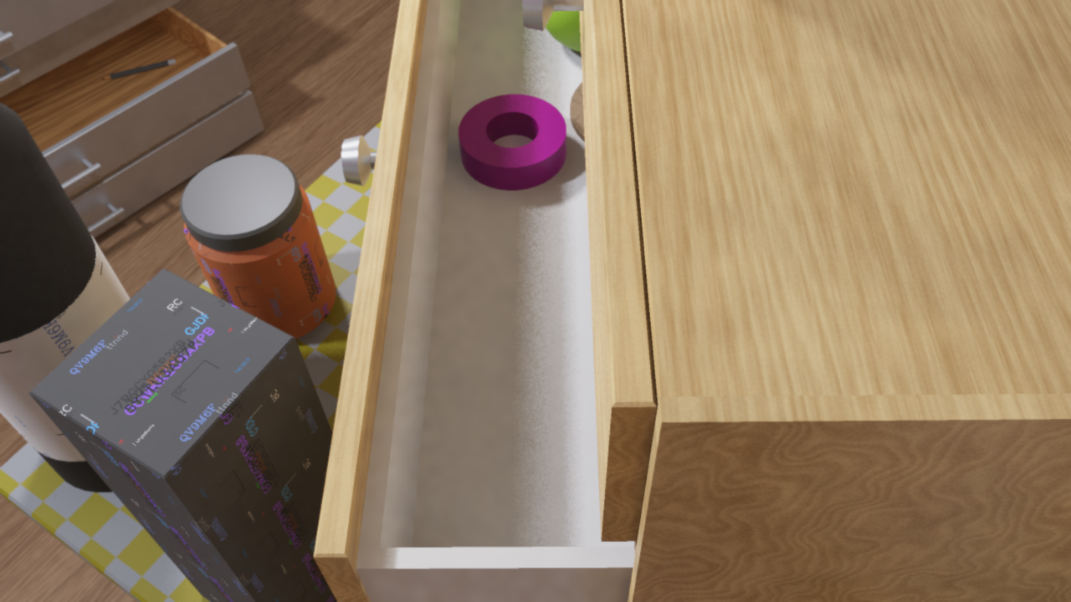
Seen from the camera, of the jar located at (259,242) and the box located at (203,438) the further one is the jar.
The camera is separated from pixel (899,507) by 27 centimeters.
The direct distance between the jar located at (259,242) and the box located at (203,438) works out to 23 centimeters.
